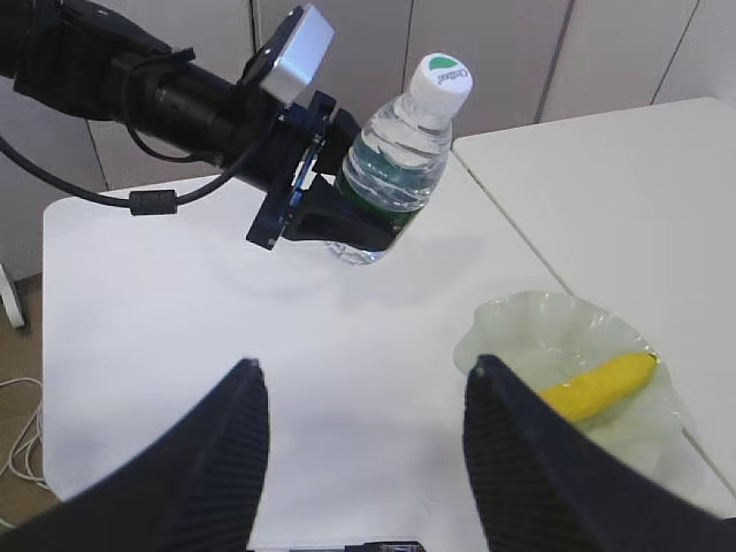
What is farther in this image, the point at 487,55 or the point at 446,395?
the point at 487,55

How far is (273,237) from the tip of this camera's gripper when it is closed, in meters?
0.293

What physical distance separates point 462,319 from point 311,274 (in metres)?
0.199

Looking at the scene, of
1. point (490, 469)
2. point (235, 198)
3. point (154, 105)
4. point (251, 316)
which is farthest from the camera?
point (235, 198)

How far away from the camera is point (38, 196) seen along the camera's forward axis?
141.1cm

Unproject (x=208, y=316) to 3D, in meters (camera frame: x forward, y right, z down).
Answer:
(0.661, -0.189, 0.074)

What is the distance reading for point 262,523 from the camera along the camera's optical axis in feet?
1.626

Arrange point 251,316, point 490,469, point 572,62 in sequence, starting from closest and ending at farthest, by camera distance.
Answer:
point 490,469 → point 251,316 → point 572,62

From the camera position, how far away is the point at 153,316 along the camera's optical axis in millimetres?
656

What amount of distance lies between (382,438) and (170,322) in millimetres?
278

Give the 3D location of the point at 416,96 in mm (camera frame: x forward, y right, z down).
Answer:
(375, 31, -105)

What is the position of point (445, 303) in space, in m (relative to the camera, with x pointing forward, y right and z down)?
(0.700, 0.094, 0.061)

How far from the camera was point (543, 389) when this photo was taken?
618 mm

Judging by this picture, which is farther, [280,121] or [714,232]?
[714,232]

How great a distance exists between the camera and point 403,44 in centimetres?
146.8

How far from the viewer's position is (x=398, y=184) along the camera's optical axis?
40.0 centimetres

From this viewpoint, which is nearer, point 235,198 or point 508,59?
point 235,198

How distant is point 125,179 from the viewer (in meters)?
1.431

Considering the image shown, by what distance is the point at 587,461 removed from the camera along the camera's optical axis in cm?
7.9

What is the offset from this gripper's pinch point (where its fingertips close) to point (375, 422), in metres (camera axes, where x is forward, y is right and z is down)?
(0.453, 0.007, 0.146)

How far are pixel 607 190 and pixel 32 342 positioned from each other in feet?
4.767

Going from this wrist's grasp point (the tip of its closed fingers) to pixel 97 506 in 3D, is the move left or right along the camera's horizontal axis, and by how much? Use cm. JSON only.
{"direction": "left", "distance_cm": 3.1}

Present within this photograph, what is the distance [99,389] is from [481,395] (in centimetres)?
57.6

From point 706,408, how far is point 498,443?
0.639 meters

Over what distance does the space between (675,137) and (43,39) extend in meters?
1.015

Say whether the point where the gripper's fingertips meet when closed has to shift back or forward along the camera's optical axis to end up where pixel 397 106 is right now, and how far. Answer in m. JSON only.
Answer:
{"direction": "forward", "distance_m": 0.266}

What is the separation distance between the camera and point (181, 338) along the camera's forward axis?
2.084ft
